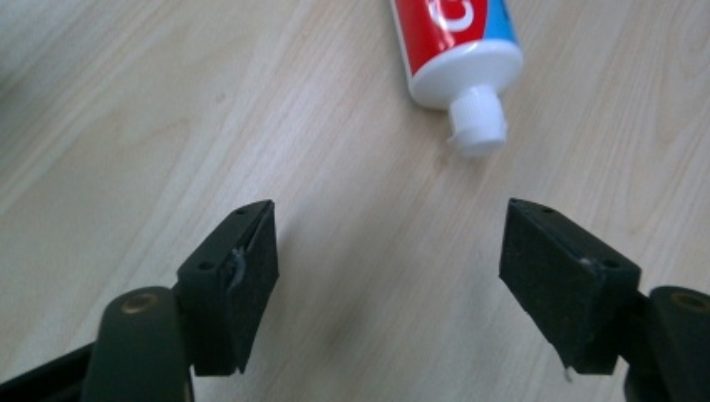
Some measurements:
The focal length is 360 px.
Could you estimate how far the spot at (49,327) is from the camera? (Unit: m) 0.114 metres
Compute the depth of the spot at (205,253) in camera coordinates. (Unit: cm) 7.2 centimetres
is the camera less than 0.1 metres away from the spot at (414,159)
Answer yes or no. No
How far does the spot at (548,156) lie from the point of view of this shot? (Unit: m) 0.148 metres
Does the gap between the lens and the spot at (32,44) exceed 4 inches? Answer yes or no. Yes
